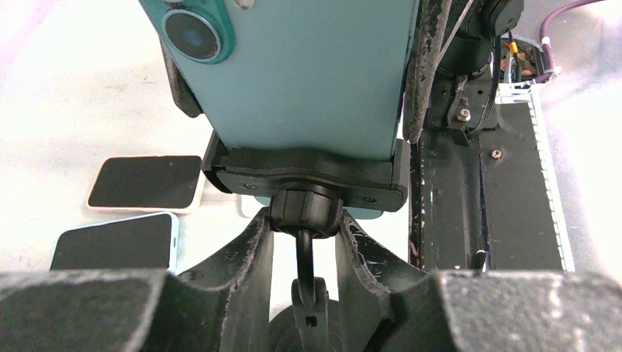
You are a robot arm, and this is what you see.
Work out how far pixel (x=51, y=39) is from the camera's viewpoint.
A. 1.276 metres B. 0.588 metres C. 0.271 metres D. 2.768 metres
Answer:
B.
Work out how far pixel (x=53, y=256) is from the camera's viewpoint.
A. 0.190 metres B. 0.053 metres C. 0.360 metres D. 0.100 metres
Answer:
C.
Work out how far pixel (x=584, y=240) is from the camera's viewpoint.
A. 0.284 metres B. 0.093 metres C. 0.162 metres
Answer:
A.
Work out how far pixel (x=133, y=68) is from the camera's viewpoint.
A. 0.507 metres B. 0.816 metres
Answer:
A.
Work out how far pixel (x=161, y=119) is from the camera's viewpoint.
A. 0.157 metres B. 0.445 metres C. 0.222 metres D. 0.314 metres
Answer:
B.
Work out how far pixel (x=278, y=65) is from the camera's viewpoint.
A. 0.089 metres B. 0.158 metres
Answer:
A.
